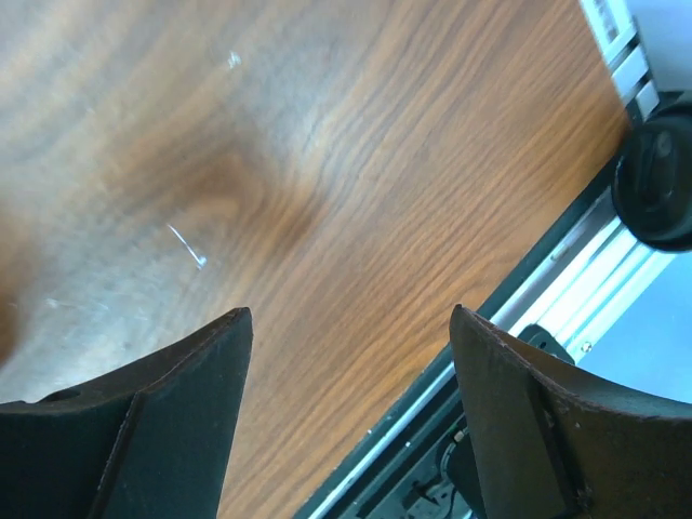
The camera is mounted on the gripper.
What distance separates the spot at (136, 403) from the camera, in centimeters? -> Around 7.3 cm.
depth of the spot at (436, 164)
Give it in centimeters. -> Around 22.7 cm.
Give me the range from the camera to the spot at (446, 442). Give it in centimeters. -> Around 31.4 cm.
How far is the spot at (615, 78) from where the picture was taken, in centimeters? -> Around 26.4 cm.
